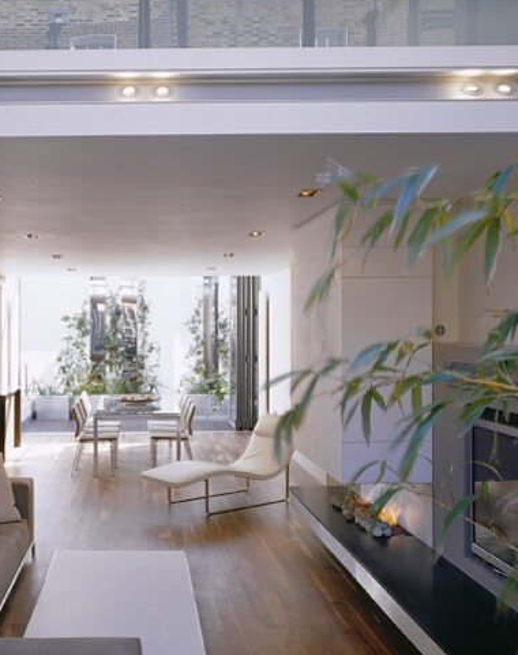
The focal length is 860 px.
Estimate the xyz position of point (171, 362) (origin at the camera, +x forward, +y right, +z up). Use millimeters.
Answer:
(14457, -1494, -567)

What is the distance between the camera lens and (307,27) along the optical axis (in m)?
3.28

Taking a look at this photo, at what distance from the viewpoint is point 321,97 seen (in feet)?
10.2

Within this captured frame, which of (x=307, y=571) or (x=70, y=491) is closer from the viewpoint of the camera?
(x=307, y=571)

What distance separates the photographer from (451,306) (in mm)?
6730

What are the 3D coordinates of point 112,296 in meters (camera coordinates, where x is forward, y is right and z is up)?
(14.26, -2.46, 0.52)

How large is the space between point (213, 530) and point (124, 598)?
93.0 inches

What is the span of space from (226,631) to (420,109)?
300 cm

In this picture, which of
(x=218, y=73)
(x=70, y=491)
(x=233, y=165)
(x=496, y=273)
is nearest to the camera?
(x=218, y=73)

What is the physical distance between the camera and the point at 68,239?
679 cm

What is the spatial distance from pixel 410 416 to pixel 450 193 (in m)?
3.94

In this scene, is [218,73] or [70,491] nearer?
[218,73]

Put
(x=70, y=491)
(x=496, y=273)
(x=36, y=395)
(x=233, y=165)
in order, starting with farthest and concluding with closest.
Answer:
(x=36, y=395) → (x=70, y=491) → (x=496, y=273) → (x=233, y=165)

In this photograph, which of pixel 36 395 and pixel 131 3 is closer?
pixel 131 3

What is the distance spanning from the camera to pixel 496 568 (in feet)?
14.0

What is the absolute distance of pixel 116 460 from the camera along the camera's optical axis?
9.86 m

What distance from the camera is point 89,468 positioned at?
9.70m

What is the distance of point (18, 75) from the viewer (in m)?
2.90

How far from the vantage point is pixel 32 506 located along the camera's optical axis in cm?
593

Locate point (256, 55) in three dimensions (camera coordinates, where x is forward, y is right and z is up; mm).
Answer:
(3037, -9, 970)

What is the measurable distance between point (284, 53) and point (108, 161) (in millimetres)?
928

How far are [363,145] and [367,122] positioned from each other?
24 centimetres

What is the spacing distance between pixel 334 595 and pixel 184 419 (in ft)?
15.6
